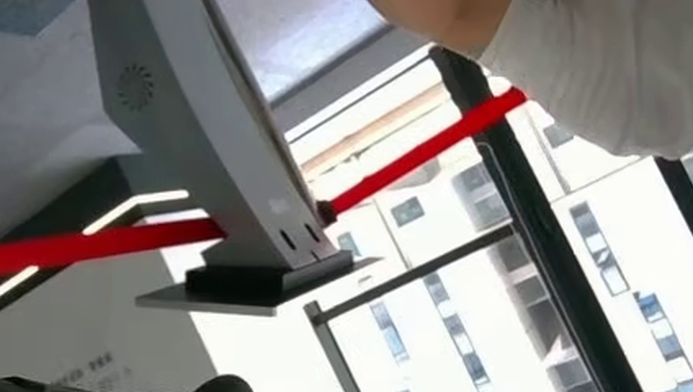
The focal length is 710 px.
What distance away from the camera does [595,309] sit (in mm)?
3599

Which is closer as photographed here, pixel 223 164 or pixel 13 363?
pixel 223 164

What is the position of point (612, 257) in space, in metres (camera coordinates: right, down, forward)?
(1.366, 0.320, 3.653)

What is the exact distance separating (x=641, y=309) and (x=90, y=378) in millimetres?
2856

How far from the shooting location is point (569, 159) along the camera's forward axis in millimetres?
3747

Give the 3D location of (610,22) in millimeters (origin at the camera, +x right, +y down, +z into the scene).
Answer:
(300, -196, 831)

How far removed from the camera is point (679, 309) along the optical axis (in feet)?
11.581

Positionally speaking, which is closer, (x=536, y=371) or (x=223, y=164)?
(x=223, y=164)

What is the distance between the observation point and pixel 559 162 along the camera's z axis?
376.8 centimetres

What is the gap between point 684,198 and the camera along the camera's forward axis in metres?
3.521

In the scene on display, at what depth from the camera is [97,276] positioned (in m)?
3.478

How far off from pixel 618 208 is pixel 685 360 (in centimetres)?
83.2

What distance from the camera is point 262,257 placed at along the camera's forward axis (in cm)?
134.1

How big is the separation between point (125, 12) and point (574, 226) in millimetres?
2867

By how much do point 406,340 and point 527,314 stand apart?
2.408 ft

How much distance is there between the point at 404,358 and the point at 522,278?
85.8 centimetres

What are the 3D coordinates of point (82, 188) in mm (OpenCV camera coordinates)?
(-1300, -34, 3443)

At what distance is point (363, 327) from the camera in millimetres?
4282

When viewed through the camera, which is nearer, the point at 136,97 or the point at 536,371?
the point at 136,97

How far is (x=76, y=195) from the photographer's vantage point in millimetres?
3459

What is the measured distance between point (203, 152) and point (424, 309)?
2950mm
